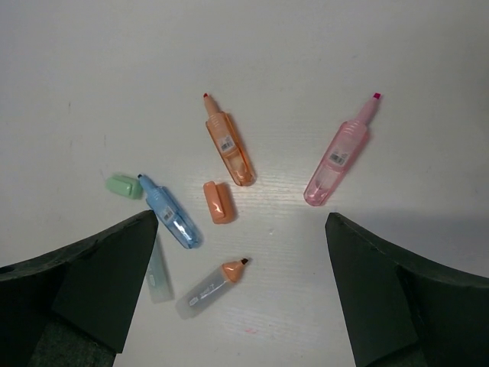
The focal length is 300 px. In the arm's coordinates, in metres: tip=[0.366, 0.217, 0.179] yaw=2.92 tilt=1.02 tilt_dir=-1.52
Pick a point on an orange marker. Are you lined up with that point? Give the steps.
Orange marker: at (219, 126)
Where the gripper would land if lowered vertically: (310, 215)
Gap right in the image ≈ -0.092 m
Gap up in the image ≈ 0.093 m
Image right, in the arm's axes = (cos(yaw), sin(yaw)) = (cos(2.92), sin(2.92)) = (-0.976, 0.220)
Image up, in the arm's axes = (-sin(yaw), cos(yaw)) = (-0.220, -0.976)
Move = gap right · image right + gap up · image up = -0.092 · (-0.976, 0.220) + 0.093 · (-0.220, -0.976) = (0.069, -0.111) m
Goal = tip + move = (0.366, 0.217) + (0.069, -0.111) = (0.435, 0.106) m
Distance to move = √(0.069² + (-0.111)²) = 0.131 m
Lined up (within 0.02 m)? 0.131 ≥ 0.02, so no
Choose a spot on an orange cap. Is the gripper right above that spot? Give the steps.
Orange cap: at (218, 195)
Where the gripper would land if lowered vertically: (310, 215)
Gap right in the image ≈ -0.093 m
Gap up in the image ≈ 0.020 m
Image right, in the arm's axes = (cos(yaw), sin(yaw)) = (cos(2.92), sin(2.92)) = (-0.976, 0.220)
Image up, in the arm's axes = (-sin(yaw), cos(yaw)) = (-0.220, -0.976)
Move = gap right · image right + gap up · image up = -0.093 · (-0.976, 0.220) + 0.020 · (-0.220, -0.976) = (0.086, -0.040) m
Goal = tip + move = (0.366, 0.217) + (0.086, -0.040) = (0.452, 0.177) m
Distance to move = √(0.086² + (-0.040)²) = 0.095 m
Lined up (within 0.02 m)? 0.095 ≥ 0.02, so no
